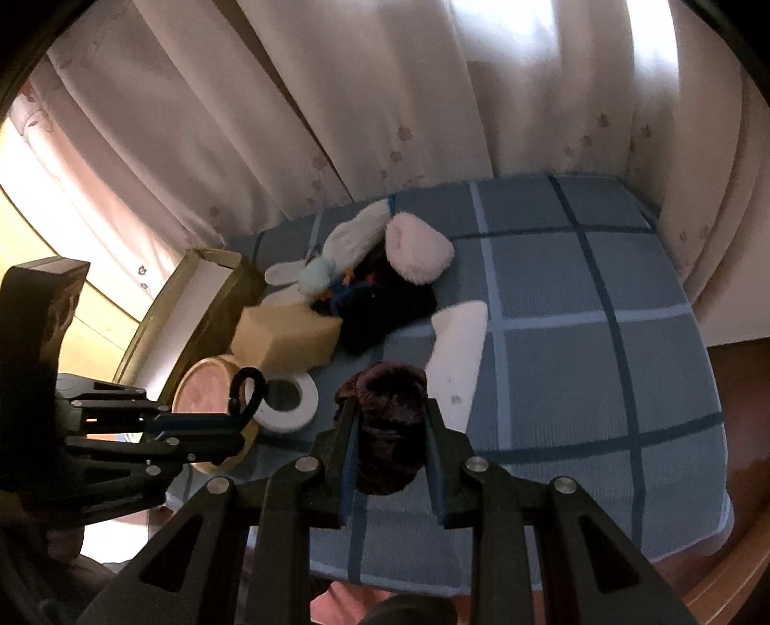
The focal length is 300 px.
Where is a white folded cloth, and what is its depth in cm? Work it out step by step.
Pixel: (461, 337)
Opposite edges: (428, 360), (480, 367)
Span in the image = sqrt((480 - 428)**2 + (367 - 360)**2) = 52 px
True span ~ 3.6 cm
Distance from the camera = focal length * true span / span in the image = 300 * 3.6 / 52 = 20.8 cm
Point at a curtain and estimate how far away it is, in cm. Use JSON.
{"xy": [337, 120], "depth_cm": 26.8}
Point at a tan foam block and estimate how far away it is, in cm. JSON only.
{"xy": [284, 337], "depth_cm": 21.5}
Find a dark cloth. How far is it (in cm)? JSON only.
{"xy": [385, 308], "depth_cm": 25.7}
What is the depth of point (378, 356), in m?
0.25
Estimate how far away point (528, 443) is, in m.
0.18
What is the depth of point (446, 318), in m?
0.22
